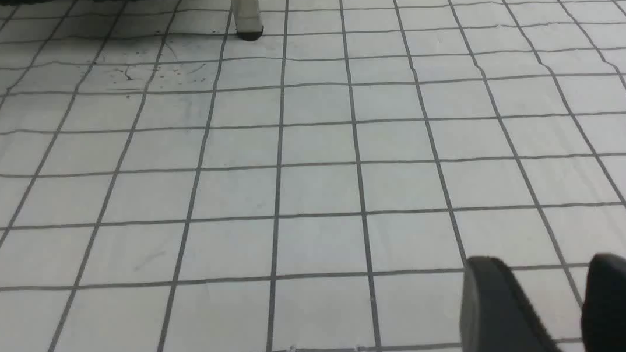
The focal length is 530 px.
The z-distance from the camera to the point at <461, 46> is 16.2 inches.
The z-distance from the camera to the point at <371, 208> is 11.6 inches.
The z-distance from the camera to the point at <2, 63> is 16.3 inches.
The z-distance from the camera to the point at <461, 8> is 17.9 inches.
